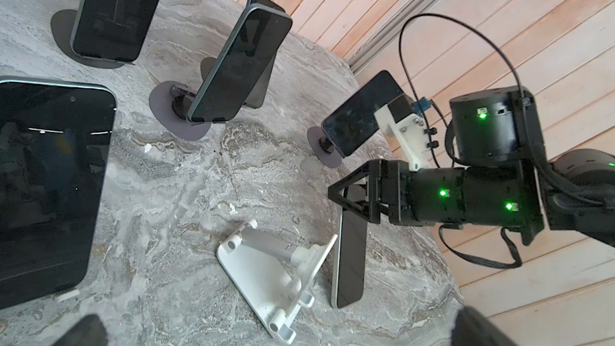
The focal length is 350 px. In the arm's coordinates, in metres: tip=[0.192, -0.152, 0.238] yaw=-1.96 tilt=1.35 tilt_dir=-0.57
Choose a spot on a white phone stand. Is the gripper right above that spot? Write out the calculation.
White phone stand: pixel (252, 253)
Where the gripper would land: below the image
Error right in the image ≈ 0.141 m
Error up in the image ≈ 0.165 m
Image right, in the arm's axes = (cos(yaw), sin(yaw)) = (cos(-1.96), sin(-1.96)) = (-0.379, -0.925)
Image up, in the arm's axes = (-sin(yaw), cos(yaw)) = (0.925, -0.379)
Move = error right × image right + error up × image up = 0.141 × (-0.379, -0.925) + 0.165 × (0.925, -0.379) = (0.099, -0.193) m
New position = tip + move = (0.192, -0.152) + (0.099, -0.193) = (0.291, -0.345) m
Distance to move = √(0.099² + (-0.193)²) = 0.217 m
Lined up (within 0.02 m)? 0.217 ≥ 0.02, so no
